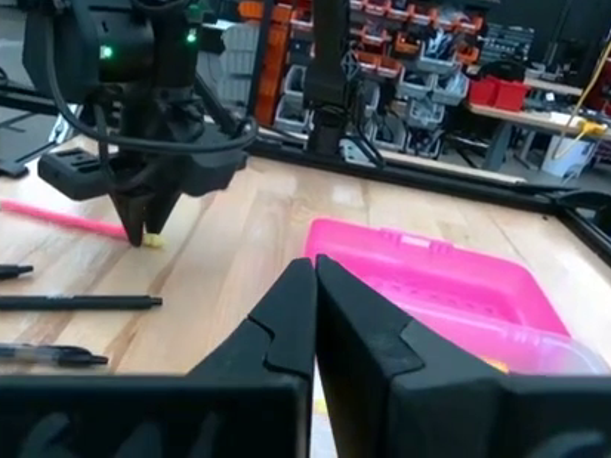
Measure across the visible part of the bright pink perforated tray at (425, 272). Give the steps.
True size ≈ 21.7 cm
Opposite edges: (305, 247), (544, 296)
Size in pixels = √((544 - 305)² + (296 - 247)²) = 244 px
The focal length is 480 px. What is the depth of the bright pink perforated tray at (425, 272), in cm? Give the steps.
Depth = focal length × true size / size in pixels = 480 × 21.7 / 244 = 42.7 cm
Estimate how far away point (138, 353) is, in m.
0.312
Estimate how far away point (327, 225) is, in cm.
48.0
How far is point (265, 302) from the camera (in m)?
0.081
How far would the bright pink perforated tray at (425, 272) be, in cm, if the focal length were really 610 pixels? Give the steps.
Depth = focal length × true size / size in pixels = 610 × 21.7 / 244 = 54.2 cm
